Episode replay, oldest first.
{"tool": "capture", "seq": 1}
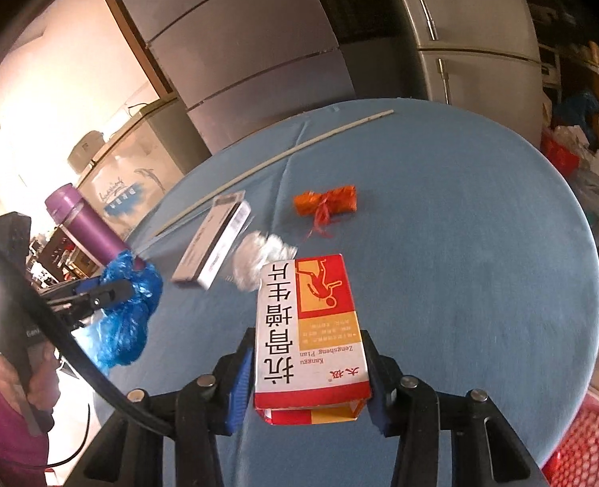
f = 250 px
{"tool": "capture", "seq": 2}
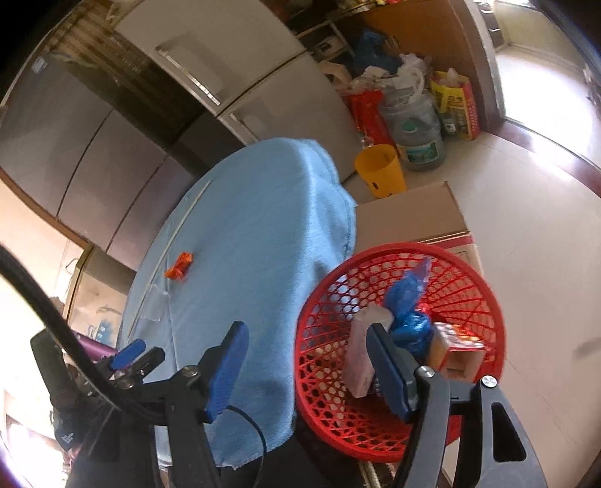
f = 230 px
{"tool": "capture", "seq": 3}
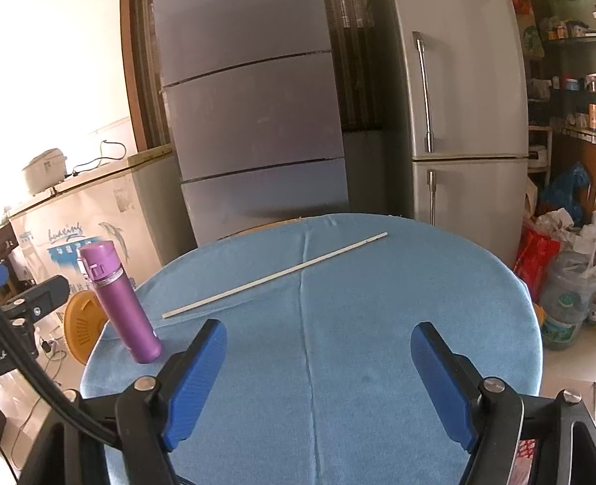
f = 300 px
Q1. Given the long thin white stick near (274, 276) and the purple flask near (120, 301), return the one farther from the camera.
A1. long thin white stick

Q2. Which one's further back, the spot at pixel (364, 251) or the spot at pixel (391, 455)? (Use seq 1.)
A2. spot at pixel (364, 251)

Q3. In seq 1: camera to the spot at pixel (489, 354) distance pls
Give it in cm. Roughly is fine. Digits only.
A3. 12

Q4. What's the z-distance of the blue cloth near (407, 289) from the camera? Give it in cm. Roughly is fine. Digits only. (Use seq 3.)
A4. 53

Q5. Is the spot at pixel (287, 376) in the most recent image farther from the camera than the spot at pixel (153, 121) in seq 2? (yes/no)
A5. no

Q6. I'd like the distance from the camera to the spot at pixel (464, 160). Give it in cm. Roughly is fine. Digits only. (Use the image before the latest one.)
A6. 83

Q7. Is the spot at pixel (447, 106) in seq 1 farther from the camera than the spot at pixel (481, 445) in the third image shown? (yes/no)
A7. yes

